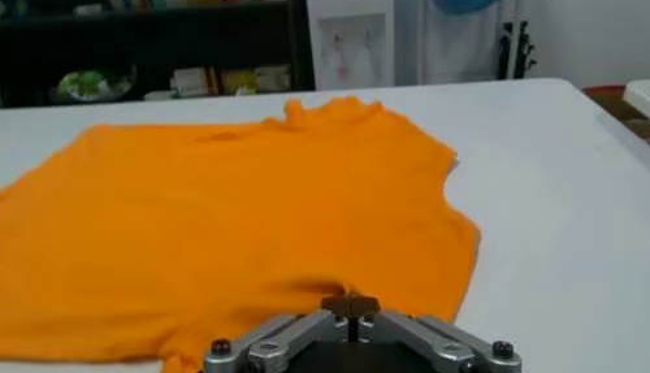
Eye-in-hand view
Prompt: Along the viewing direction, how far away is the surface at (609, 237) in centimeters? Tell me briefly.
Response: 35.3 centimetres from the camera.

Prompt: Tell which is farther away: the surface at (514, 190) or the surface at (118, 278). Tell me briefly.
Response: My answer is the surface at (514, 190).

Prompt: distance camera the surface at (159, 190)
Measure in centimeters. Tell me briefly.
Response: About 49.0 centimetres from the camera.

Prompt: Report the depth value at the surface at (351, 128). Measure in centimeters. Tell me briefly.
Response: About 59.5 centimetres from the camera.

